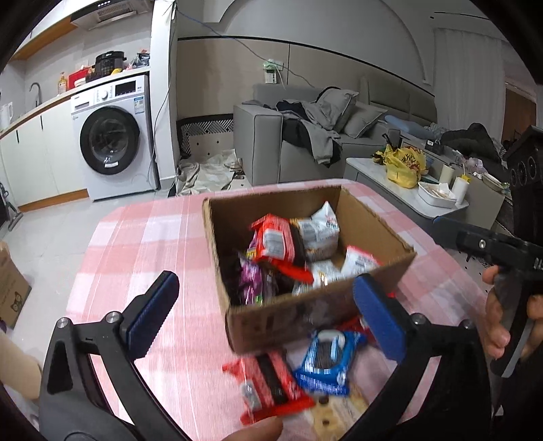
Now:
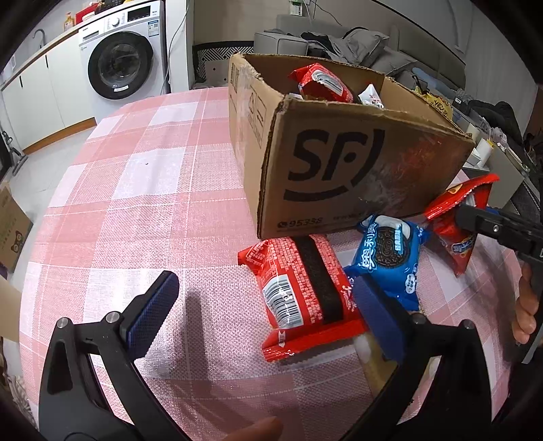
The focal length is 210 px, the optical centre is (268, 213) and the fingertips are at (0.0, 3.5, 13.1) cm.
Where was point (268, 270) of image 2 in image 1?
[241, 376]
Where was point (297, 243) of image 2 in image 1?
[258, 360]
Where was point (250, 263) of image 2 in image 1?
[230, 370]
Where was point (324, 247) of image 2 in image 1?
[278, 360]
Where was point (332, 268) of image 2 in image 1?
[282, 374]
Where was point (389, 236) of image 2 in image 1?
[326, 348]
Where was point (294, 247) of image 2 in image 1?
[256, 363]
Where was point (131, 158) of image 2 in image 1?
[132, 279]
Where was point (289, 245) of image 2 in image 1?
[253, 362]
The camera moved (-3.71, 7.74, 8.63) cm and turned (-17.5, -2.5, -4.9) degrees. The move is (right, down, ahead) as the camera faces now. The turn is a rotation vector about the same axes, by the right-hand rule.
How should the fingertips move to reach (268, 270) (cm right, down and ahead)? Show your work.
Same point in image 1: (241, 376)
Lens distortion: too large to triangulate
Depth ~ 13.8 cm
Right of the camera = (x - centre x) * depth / focal length = (268 - 268) * 13.8 / 210 = 0.0 cm
Down from the camera = (y - centre y) * depth / focal length = (270 - 213) * 13.8 / 210 = 3.7 cm
Offset = (right, down, depth) - fingertips = (0.0, 3.7, 13.8) - (0.0, 3.5, 13.1) = (0.0, 0.2, 0.7) cm
Would the fingertips close on that exact spot? maybe
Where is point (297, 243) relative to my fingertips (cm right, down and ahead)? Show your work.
Same point in image 1: (258, 360)
Lens distortion: too large to triangulate
Depth ~ 15.1 cm
Right of the camera = (x - centre x) * depth / focal length = (297 - 268) * 15.1 / 210 = 2.1 cm
Down from the camera = (y - centre y) * depth / focal length = (243 - 213) * 15.1 / 210 = 2.2 cm
Offset = (right, down, depth) - fingertips = (2.1, 2.2, 15.1) - (0.0, 3.5, 13.1) = (2.1, -1.3, 2.0) cm
Would the fingertips close on that exact spot? no
